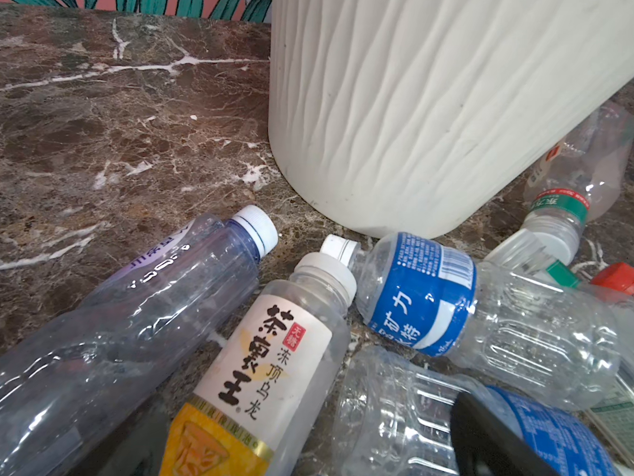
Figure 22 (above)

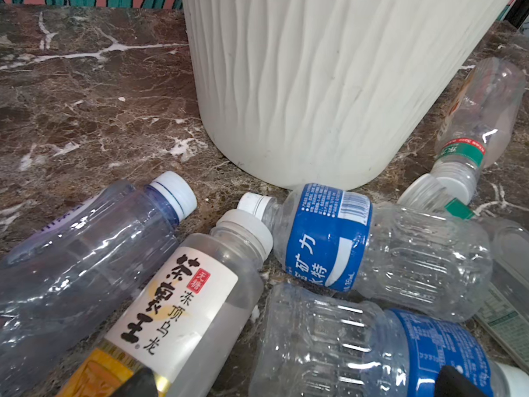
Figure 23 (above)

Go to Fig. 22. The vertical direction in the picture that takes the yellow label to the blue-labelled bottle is up.
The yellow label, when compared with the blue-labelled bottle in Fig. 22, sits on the left.
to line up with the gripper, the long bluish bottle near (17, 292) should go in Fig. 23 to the right.
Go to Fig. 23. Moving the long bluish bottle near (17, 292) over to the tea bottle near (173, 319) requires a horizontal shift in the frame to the right.
